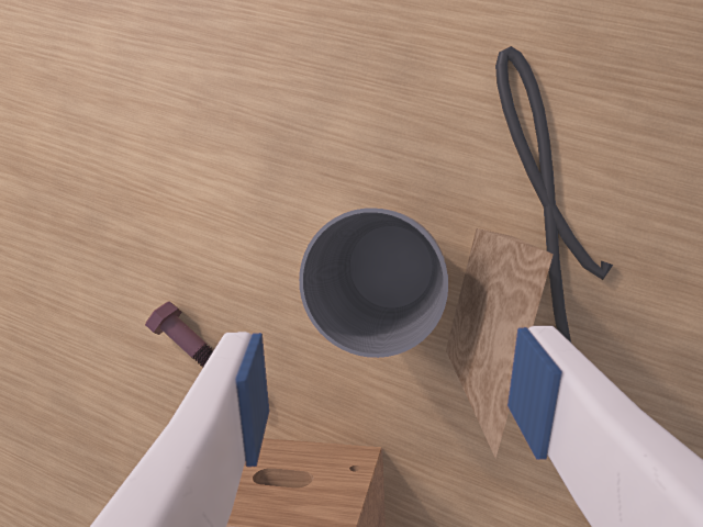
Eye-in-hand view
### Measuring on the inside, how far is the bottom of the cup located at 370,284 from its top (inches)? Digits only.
1.8

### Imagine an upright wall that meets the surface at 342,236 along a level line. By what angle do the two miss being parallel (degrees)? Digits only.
9

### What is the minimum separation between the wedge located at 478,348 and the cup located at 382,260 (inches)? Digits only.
0.5

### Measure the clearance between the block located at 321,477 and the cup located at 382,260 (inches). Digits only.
2.4

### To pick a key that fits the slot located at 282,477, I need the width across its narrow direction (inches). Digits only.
0.5

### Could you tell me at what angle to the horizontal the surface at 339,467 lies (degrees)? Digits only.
90

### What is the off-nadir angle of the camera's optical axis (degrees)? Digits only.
15

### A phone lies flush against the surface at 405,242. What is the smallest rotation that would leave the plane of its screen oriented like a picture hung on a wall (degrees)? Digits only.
90

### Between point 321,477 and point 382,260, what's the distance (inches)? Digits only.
3.8

